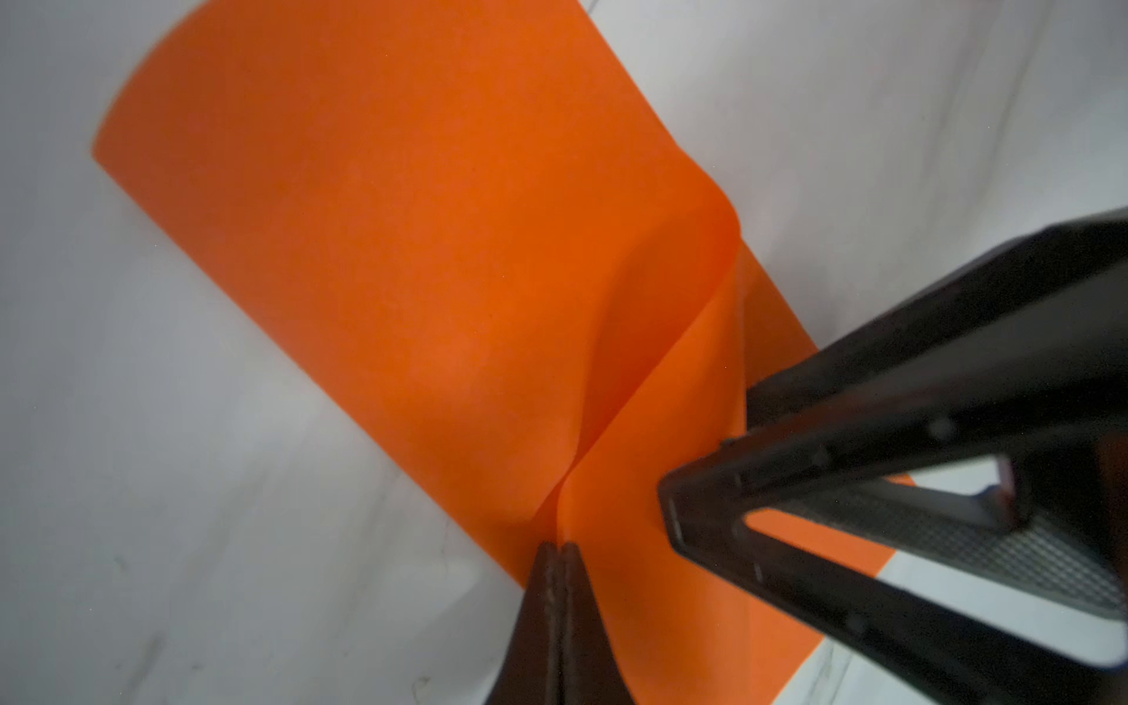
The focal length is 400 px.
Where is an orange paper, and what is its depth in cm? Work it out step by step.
Location: (420, 174)
Edges: (386, 450), (683, 153)
Apparent size = √((683 − 386)² + (450 − 153)²) = 420 px
True size ≈ 9.8 cm
Distance from the camera = focal length × true size ÷ apparent size = 400 × 9.8 ÷ 420 = 9.3 cm
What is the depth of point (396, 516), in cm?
9.0
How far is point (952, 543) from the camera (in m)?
0.081
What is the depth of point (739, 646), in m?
0.108
